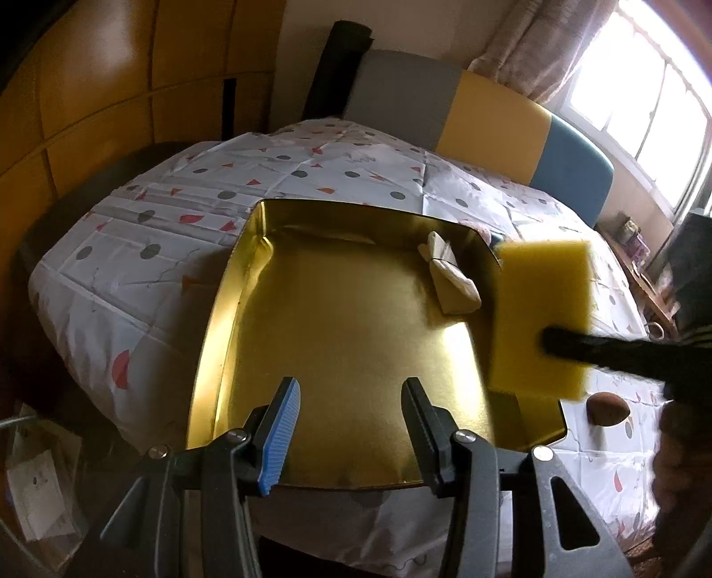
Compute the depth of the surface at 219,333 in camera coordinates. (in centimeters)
19.1 cm

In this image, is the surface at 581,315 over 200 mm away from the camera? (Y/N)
N

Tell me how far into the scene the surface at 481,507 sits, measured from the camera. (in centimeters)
5.0 cm

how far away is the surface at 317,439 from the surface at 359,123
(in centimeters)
105.0 cm

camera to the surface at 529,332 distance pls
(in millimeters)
140 mm

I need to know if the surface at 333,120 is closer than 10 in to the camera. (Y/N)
N

